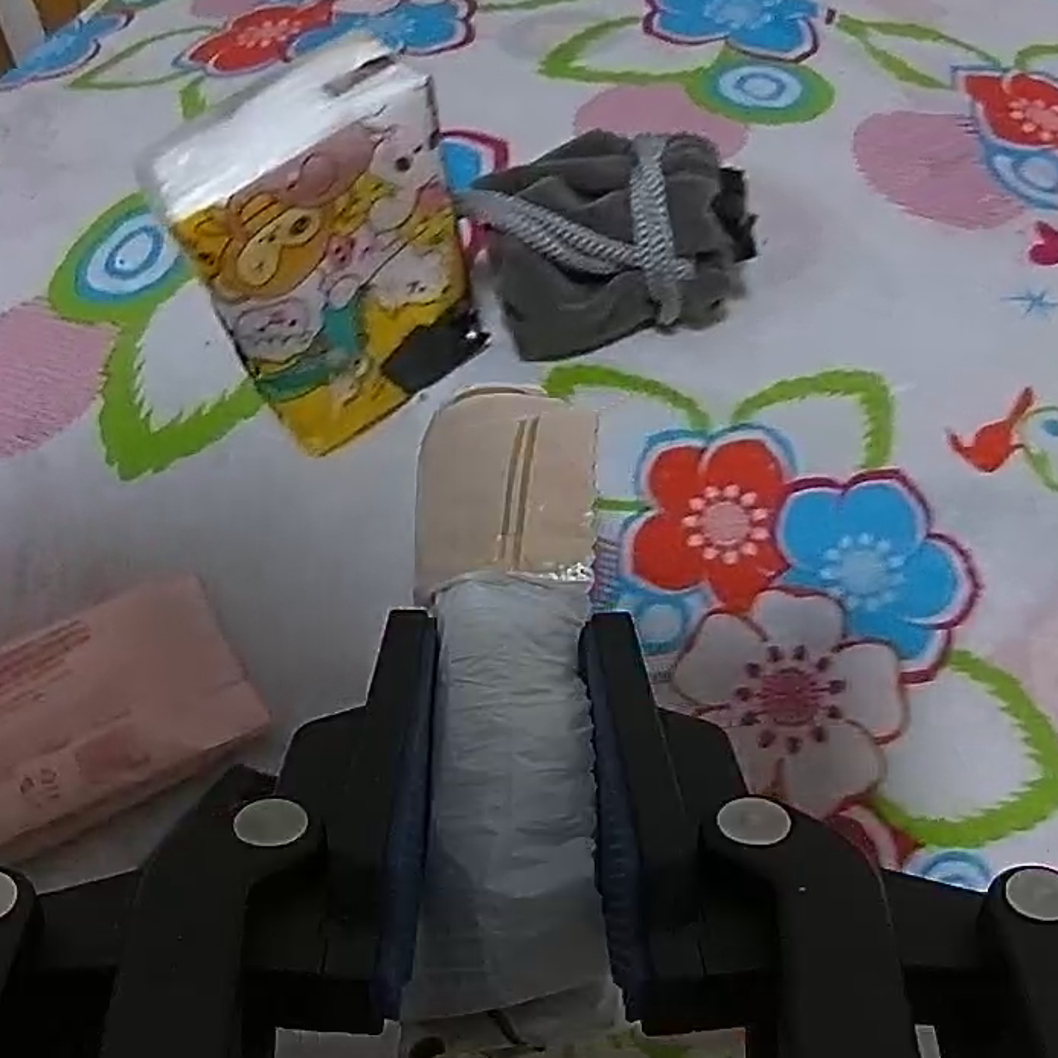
Question: Horizontally in the photo, is the path from the flowery cloth at column 970, row 214 to the tissue pack to the right or to the left?
Answer: Left

Question: Look at the tissue pack: is the rolled cloth at column 584, row 256 to its left or its right in the photo?
Answer: Right

Question: Is the tissue pack slimmer than 63 mm?
Answer: Yes

Question: Is the rolled cloth at column 584, row 256 less than 100 mm wide from edge to edge?
Answer: Yes

